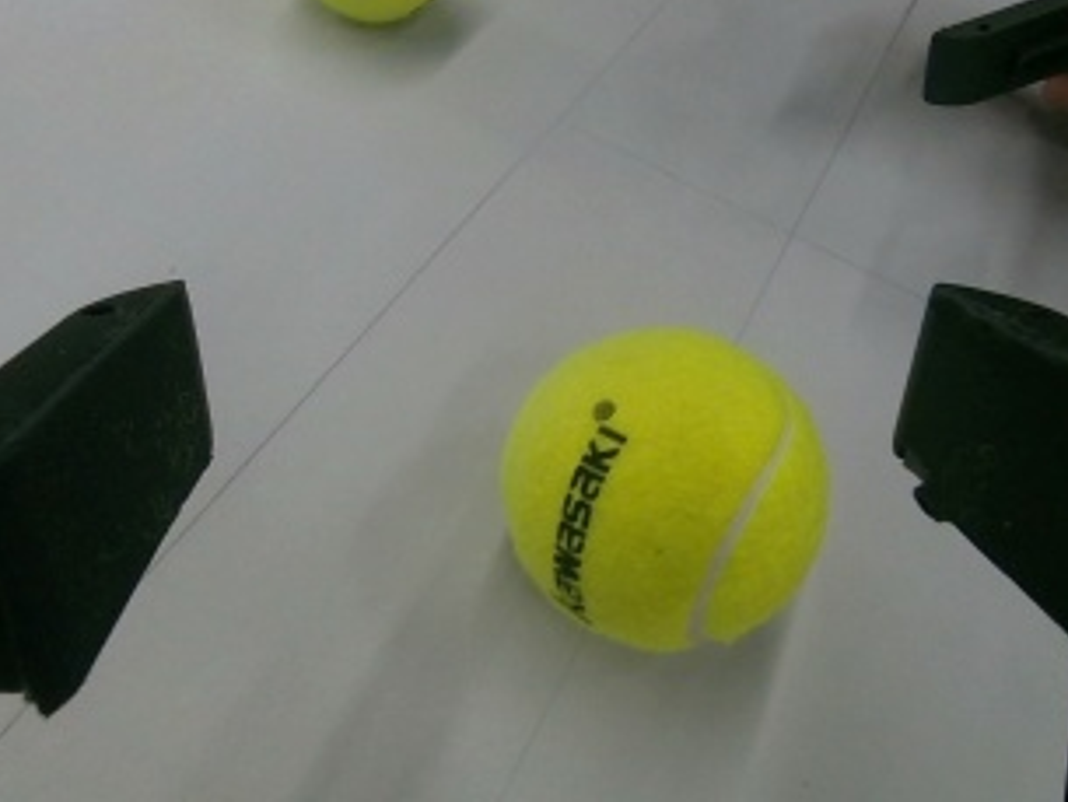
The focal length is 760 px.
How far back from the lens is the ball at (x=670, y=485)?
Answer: 0.133 meters.
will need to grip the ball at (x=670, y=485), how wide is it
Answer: 0.063 meters.
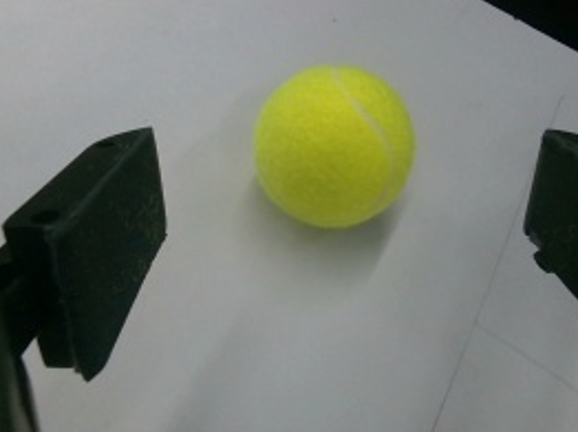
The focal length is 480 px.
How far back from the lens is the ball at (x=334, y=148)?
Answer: 0.170 meters.
